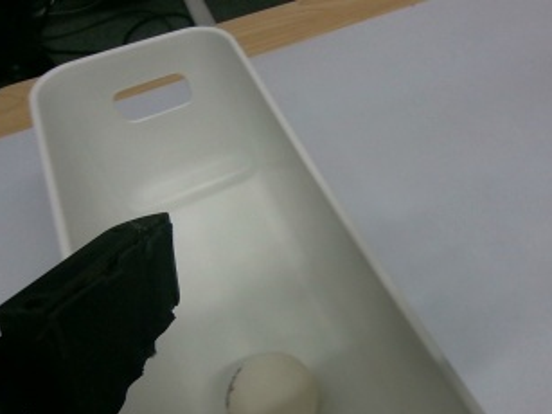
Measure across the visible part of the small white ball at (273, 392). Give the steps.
Actual size: about 4.0 cm
Opposite edges: (227, 392), (319, 392)
Size in pixels = 319 - 227 = 92 px
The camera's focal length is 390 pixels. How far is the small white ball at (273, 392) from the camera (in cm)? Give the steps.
Depth = focal length * actual size / size in pixels = 390 * 4.0 / 92 = 17.0 cm
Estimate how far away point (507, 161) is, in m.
0.271
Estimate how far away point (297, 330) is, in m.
0.210
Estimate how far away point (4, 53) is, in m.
1.229
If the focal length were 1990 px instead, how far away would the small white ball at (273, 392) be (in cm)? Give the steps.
Depth = focal length * actual size / size in pixels = 1990 * 4.0 / 92 = 86.5 cm
